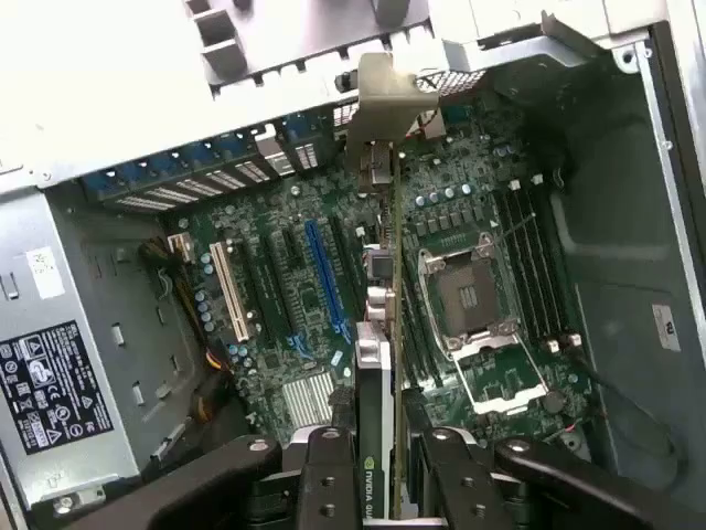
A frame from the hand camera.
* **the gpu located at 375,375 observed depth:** 5.5 inches.
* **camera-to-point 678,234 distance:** 9.3 inches.
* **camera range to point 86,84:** 14.9 inches.
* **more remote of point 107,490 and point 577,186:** Point 577,186.
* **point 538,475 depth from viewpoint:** 3.6 inches.
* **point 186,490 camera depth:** 3.3 inches.
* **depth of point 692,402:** 10.6 inches.
